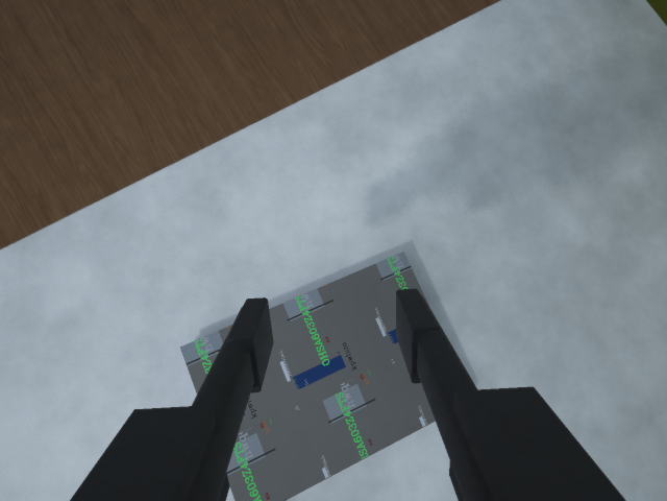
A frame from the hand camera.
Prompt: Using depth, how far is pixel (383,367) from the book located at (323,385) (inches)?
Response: 1.8

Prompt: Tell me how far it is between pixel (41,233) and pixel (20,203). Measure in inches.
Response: 47.9

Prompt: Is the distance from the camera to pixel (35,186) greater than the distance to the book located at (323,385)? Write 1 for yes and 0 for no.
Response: 1

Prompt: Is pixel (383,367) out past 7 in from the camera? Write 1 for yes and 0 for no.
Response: 1

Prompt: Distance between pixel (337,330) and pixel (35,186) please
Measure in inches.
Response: 54.5

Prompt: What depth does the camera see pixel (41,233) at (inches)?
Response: 10.3

